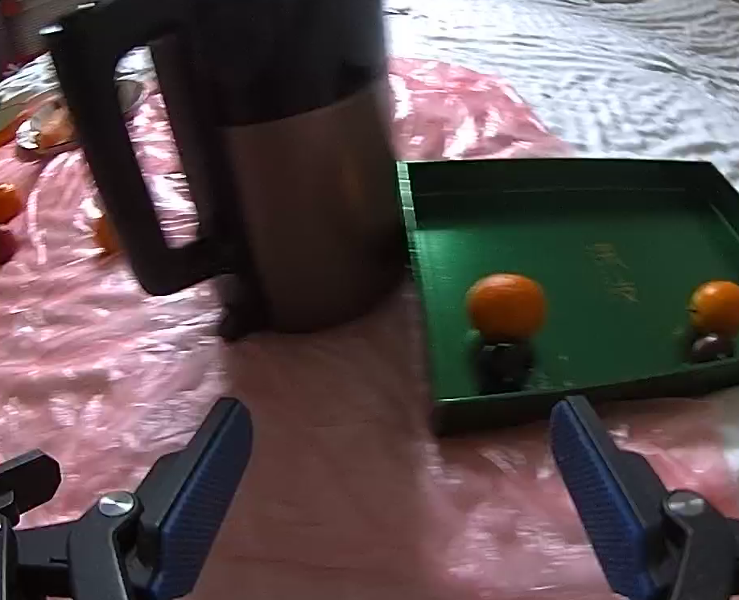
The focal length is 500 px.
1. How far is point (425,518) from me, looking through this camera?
20.3cm
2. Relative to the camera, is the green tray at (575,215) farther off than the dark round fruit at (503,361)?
yes
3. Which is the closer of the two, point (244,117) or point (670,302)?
point (244,117)
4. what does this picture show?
it shows a gripper's view of a large jug-like container with a handle beside a green tray with orange fruits in it, all on a shiny pink sheet.
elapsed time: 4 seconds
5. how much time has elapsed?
4 seconds have elapsed.
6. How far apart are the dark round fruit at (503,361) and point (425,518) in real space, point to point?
9.6cm
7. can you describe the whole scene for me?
a gripper with two dark fingers is reaching over a surface covered in shiny pink plastic. there's a big dark container with a handle, and next to it a green tray holding orange fruits and dark round things. more colorful items sit off to the left, and a pale wrinkled cloth is in the back.
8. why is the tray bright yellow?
it's not yellow, it's green.
